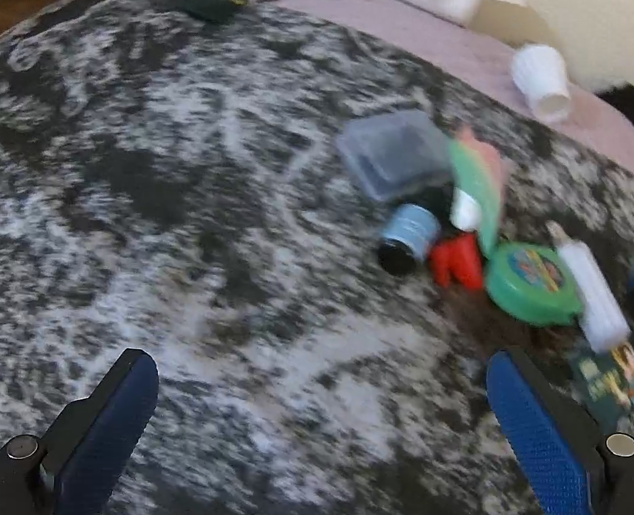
Input: From where this photo was taken, how far away is the spot at x=395, y=27?
[1] 15.4 inches
[2] 8.2 inches
Output: [1]
Input: What's the camera's distance to the spot at x=295, y=375?
[1] 7.2 inches
[2] 4.8 inches
[3] 3.2 inches
Output: [1]
Input: what is distance of the spot at x=180, y=506 to the camera
[1] 14.9 inches
[2] 5.5 inches
[3] 9.1 inches
[4] 3.3 inches
Output: [2]
Input: How far away from the viewer does the spot at x=422, y=335 sit?
[1] 8.2 inches
[2] 12.4 inches
Output: [1]
